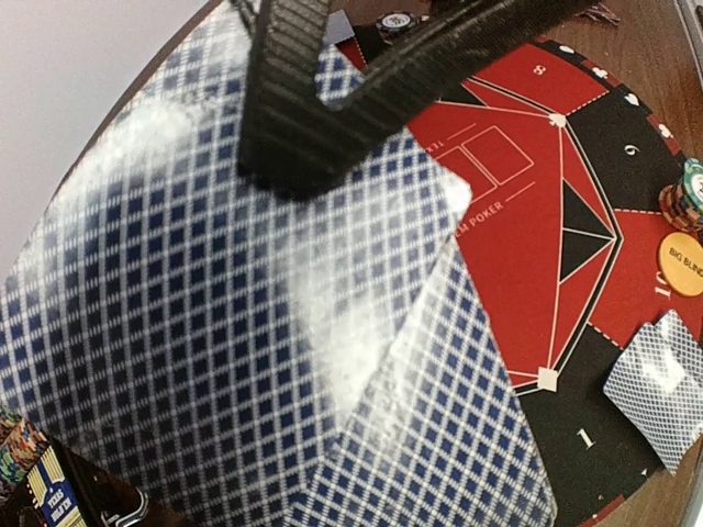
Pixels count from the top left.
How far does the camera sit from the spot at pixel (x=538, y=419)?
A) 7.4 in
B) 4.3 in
A
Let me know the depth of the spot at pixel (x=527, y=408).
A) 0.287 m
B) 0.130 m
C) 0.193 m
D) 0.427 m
C
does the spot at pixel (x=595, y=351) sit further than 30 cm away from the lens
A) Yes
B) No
B
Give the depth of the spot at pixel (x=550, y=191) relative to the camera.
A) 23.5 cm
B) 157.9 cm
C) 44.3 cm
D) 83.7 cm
A
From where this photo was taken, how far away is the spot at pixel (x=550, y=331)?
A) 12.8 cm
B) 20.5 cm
B
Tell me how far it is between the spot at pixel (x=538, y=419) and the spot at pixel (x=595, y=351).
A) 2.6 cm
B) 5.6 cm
B
